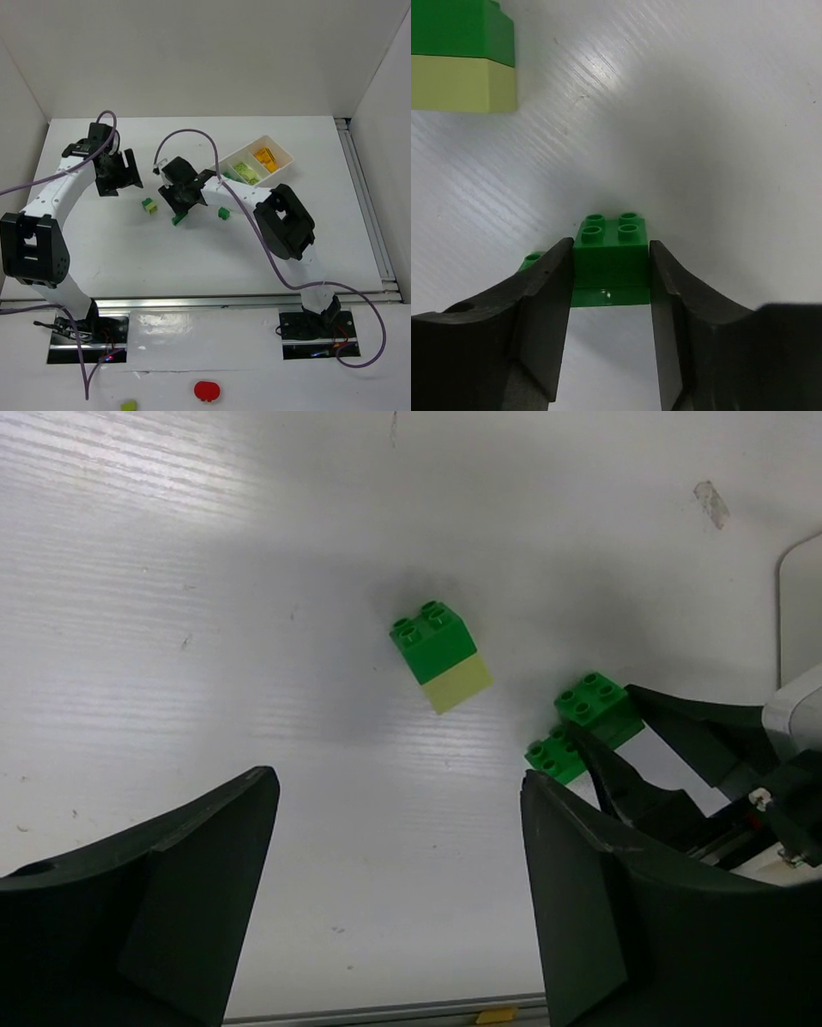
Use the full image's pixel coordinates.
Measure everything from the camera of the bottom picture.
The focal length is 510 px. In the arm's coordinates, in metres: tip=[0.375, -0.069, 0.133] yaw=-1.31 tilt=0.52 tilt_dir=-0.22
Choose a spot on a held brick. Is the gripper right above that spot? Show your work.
Held brick: at (593, 705)
Spot straight below the gripper: (338, 662)
Error right in the image: about 0.134 m
Error up in the image: about -0.028 m
Image right, in the arm's axes = (cos(yaw), sin(yaw)) = (cos(-1.31), sin(-1.31)) = (0.258, -0.966)
Image up, in the arm's axes = (-sin(yaw), cos(yaw)) = (0.966, 0.258)
Move = error right * image right + error up * image up = 0.134 * (0.258, -0.966) + (-0.028) * (0.966, 0.258) = (0.008, -0.137) m
New position = tip + move = (0.375, -0.069) + (0.008, -0.137) = (0.383, -0.206) m
Distance to move = sqrt(0.008^2 + (-0.137)^2) = 0.137 m
Lined up (within 0.02 m)? 0.137 >= 0.02, so no
